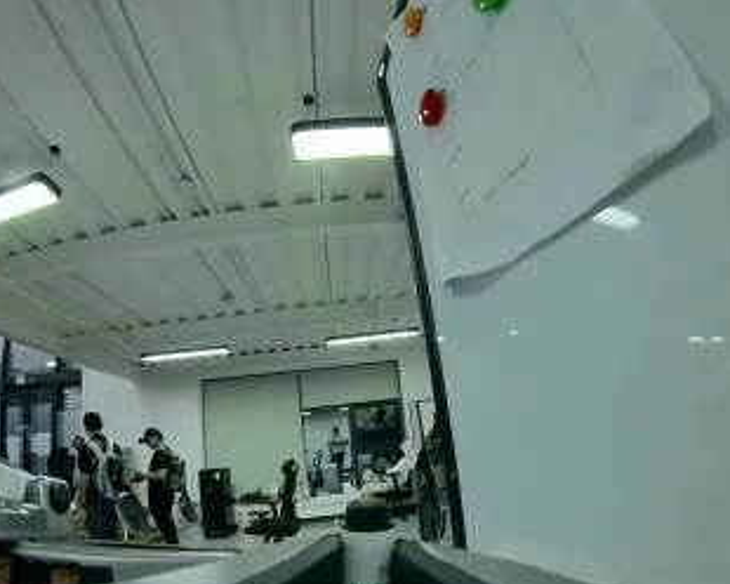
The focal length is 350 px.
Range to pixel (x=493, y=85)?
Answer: Approx. 7.6 inches.
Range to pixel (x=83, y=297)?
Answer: Approx. 115.6 inches.
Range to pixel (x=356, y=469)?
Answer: Approx. 157.7 inches.
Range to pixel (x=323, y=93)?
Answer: Approx. 65.1 inches.
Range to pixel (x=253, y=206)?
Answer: Approx. 91.9 inches.
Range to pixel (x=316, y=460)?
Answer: Approx. 157.2 inches.
